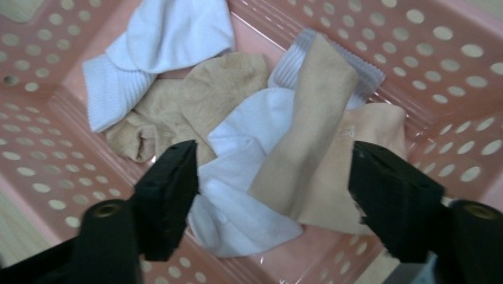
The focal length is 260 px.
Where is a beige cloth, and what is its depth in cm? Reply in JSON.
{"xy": [184, 107], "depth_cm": 19.2}
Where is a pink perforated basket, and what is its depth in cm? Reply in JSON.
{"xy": [430, 40], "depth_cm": 13.1}
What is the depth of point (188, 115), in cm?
18.9
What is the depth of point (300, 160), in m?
0.126
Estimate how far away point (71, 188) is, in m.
0.168
